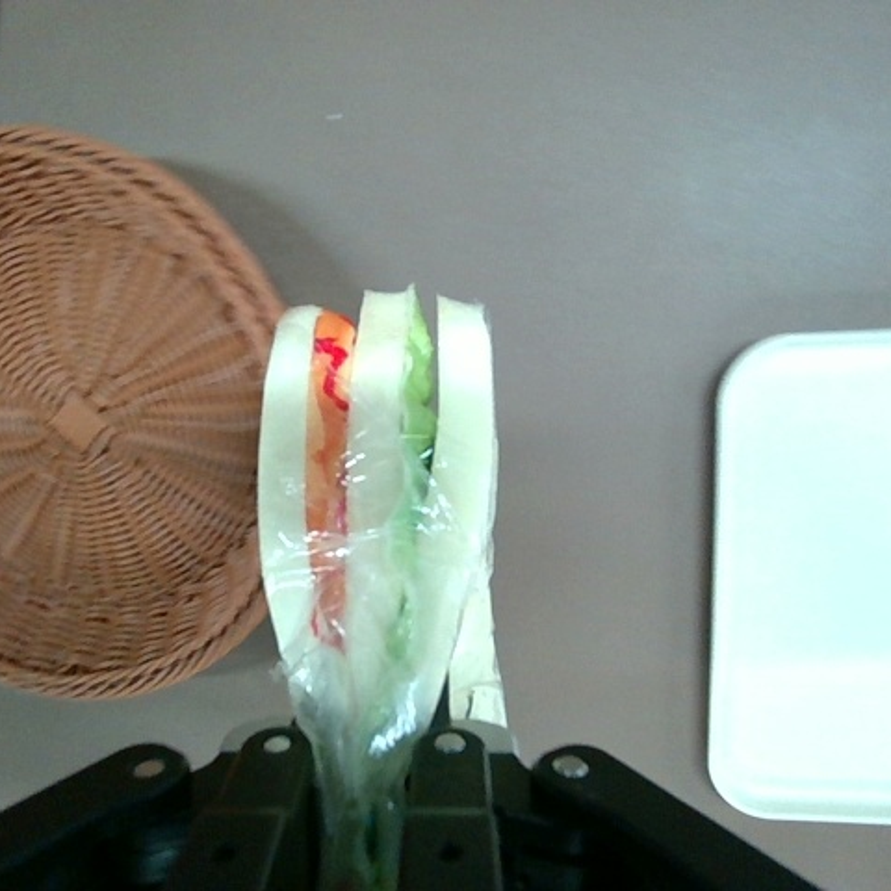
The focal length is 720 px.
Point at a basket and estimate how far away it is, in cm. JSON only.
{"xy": [45, 420], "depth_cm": 40.4}
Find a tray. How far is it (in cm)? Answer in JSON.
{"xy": [882, 576], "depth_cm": 36.7}
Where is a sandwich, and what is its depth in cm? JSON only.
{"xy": [377, 502], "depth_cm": 13.4}
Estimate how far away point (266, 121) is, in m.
0.368
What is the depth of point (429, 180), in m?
0.363
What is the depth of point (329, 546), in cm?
13.3
